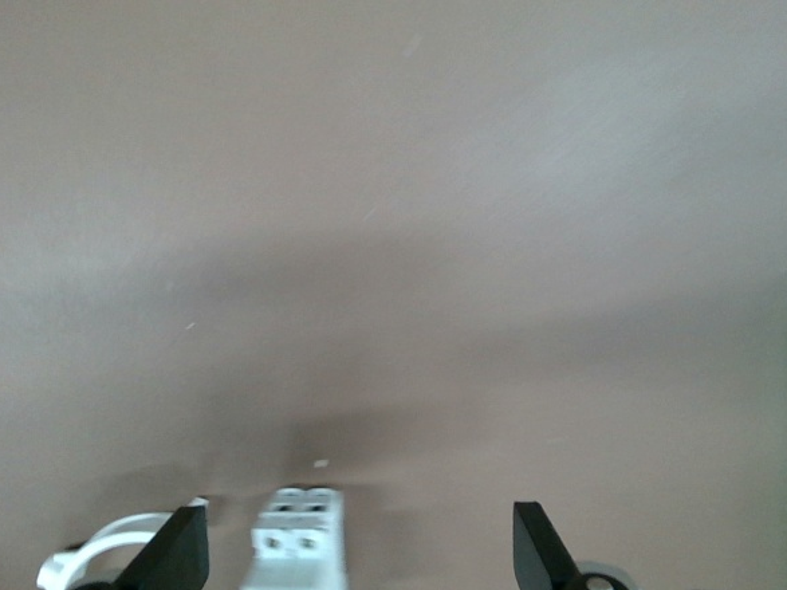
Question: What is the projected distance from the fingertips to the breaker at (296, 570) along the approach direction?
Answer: 85 mm

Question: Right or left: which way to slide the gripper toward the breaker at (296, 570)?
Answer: left

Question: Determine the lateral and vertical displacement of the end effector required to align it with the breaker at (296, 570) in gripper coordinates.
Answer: left by 37 mm, then down by 73 mm

